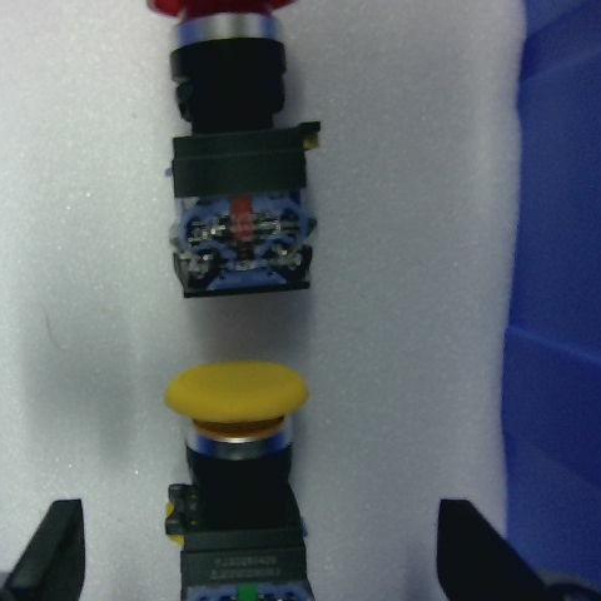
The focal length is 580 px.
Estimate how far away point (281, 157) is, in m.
0.139
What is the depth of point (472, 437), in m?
0.180
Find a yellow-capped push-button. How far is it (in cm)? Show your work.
Pixel: (233, 391)
Edges: (165, 396), (305, 388)
Size in the image = √((305 - 165)² + (396 - 388)²) = 140 px
Actual size ≈ 3.9 cm
Depth = focal length × actual size / size in the image = 580 × 3.9 / 140 = 16.2 cm
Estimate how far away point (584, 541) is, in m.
0.145
